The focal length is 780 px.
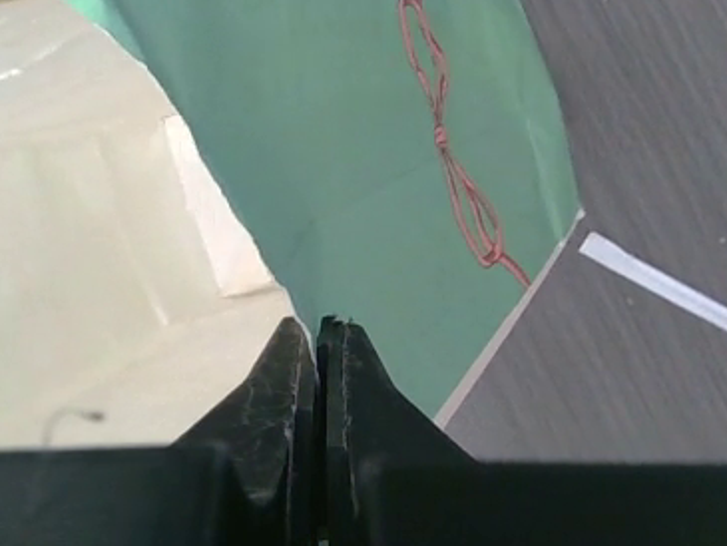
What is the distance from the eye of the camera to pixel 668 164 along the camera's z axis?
0.452 metres

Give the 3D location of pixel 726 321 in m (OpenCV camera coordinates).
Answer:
(0.211, 0.028, 0.459)

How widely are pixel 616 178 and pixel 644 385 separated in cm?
12.2

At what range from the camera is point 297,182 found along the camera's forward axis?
0.146 m

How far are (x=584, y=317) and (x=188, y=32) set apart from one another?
1.214 feet

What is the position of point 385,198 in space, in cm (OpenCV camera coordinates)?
(0.5, -1.7, 17.2)

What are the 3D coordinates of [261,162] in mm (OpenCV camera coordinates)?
(-18, -20, 138)

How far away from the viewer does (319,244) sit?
0.147m

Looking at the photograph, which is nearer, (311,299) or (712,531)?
(712,531)

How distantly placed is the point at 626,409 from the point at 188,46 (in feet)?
1.307

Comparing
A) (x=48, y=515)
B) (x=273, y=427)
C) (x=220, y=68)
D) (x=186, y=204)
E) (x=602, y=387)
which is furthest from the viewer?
(x=602, y=387)

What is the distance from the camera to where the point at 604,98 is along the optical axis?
44.8cm

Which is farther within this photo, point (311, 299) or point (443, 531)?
point (311, 299)

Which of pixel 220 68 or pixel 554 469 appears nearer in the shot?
pixel 554 469

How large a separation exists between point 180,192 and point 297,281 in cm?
24.2

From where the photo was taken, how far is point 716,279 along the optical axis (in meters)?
0.458

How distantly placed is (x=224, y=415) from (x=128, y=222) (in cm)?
27.5

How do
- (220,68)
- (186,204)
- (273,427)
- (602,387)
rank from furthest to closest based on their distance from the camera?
(602,387) > (186,204) > (220,68) > (273,427)

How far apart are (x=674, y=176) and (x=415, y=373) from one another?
343mm

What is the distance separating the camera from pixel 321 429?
3.79 inches

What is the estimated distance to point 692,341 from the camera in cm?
46.1

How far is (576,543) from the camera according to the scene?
0.108ft

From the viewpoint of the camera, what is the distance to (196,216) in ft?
1.208
